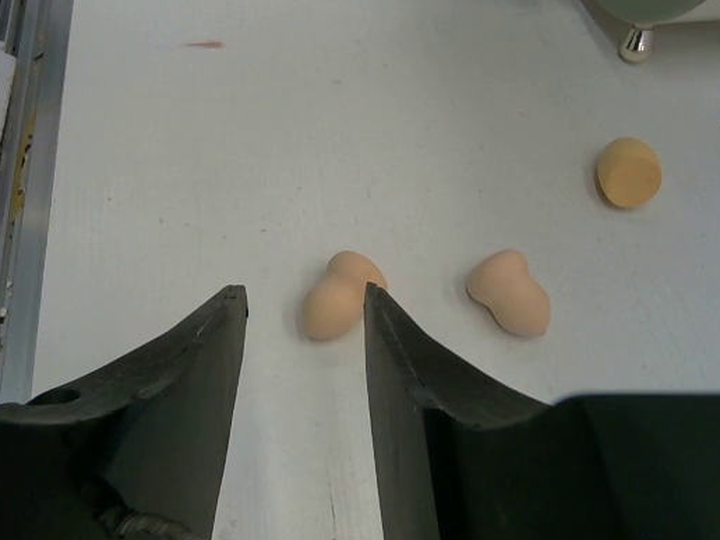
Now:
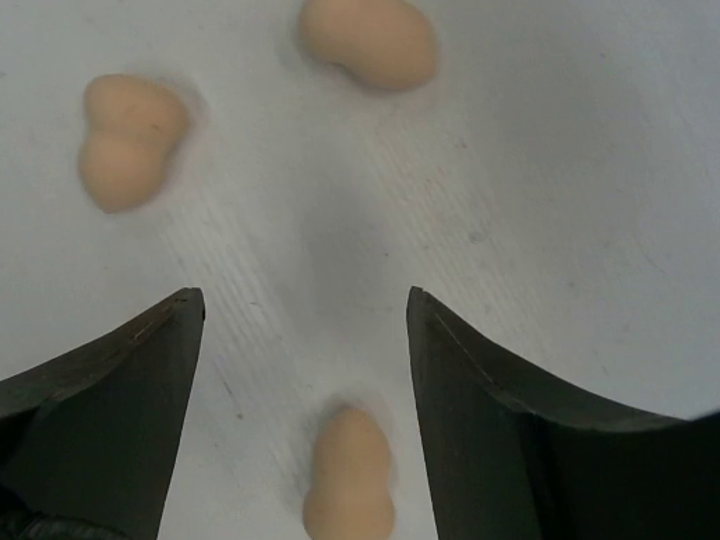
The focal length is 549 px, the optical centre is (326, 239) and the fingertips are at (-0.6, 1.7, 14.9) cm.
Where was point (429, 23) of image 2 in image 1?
[549, 302]
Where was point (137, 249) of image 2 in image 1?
[307, 374]
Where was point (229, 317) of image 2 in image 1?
[354, 453]
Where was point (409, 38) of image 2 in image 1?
[535, 306]
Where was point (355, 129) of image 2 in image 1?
[479, 352]
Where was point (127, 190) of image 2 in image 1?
[336, 324]
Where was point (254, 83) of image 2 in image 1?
[424, 299]
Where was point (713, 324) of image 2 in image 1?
out of view
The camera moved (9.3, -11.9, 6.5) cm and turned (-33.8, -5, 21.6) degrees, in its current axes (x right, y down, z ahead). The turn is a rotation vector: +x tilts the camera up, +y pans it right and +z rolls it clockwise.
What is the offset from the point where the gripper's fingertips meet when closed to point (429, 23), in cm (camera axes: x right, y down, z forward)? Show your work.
Same point in image 1: (549, 302)
Lens distortion: small
Corrected for the turn = (549, 302) rotated by (33.8, 5, -21.6) degrees = (591, -166)
Parallax in y = -166 - 23 = -189 px
Pixels from centre = -166 - 239 = -405 px
Depth = (focal length · move down - pixels from centre · move ahead) / parallax = (549 · (-11.9) - (-405) · 6.5) / (-189) = (-6533.1 - (-2632.5)) / (-189) = -3900.6 / (-189) = 20.6 cm
Right of the camera = (x - centre x) · depth / focal length = (429 - 326) · 20.6 / 549 = 3.9 cm
Down from the camera = (y - centre y) · depth / focal length = (23 - 239) · 20.6 / 549 = -8.1 cm
From the fingertips = (right, down, depth) - fingertips = (3.9, -8.1, 20.6) - (-0.6, 1.7, 14.9) = (4.5, -9.8, 5.7) cm
If I closed now, would that point be between the fingertips? no
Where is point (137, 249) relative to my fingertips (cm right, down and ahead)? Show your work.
Same point in image 1: (307, 374)
Lens distortion: small
Corrected for the turn = (307, 374) rotated by (33.8, 5, -21.6) degrees = (345, 35)
Parallax in y = 35 - 249 = -214 px
Pixels from centre = 35 - 239 = -204 px
Depth = (focal length · move down - pixels from centre · move ahead) / parallax = (549 · (-11.9) - (-204) · 6.5) / (-214) = (-6533.1 - (-1326)) / (-214) = -5207.1 / (-214) = 24.3 cm
Right of the camera = (x - centre x) · depth / focal length = (137 - 326) · 24.3 / 549 = -8.4 cm
Down from the camera = (y - centre y) · depth / focal length = (249 - 239) · 24.3 / 549 = 0.4 cm
From the fingertips = (right, down, depth) - fingertips = (-8.4, 0.4, 24.3) - (-0.6, 1.7, 14.9) = (-7.8, -1.3, 9.4) cm
If I closed now, would that point be between the fingertips? no
